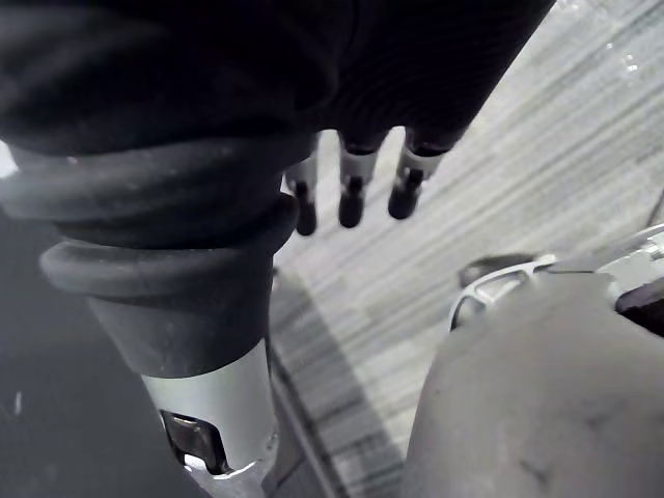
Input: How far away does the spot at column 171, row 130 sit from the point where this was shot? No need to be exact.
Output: about 4 centimeters
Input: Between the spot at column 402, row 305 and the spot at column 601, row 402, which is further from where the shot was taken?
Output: the spot at column 402, row 305
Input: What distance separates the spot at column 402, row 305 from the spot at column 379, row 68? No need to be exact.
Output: about 57 centimeters
